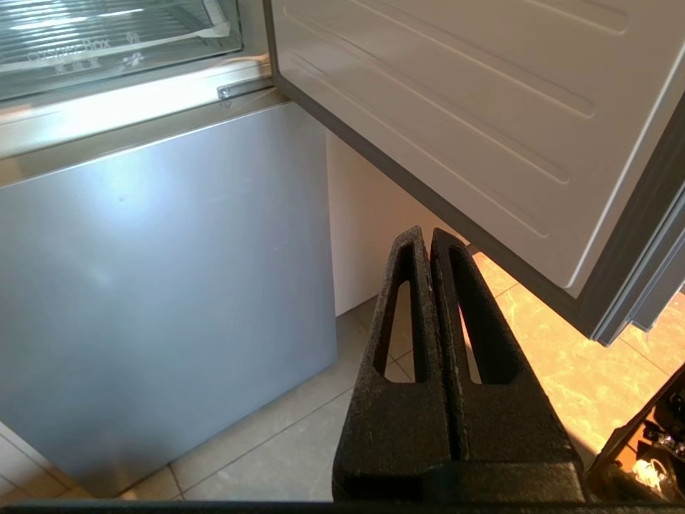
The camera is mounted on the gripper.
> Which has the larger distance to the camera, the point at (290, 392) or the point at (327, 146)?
the point at (290, 392)
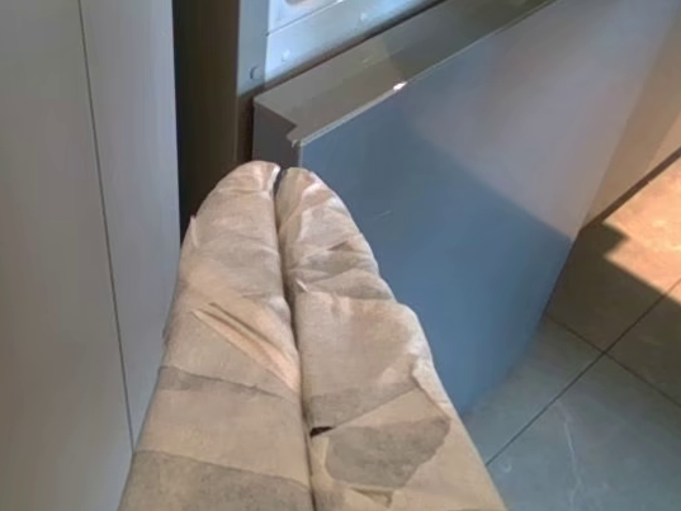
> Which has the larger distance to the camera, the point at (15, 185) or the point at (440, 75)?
the point at (440, 75)
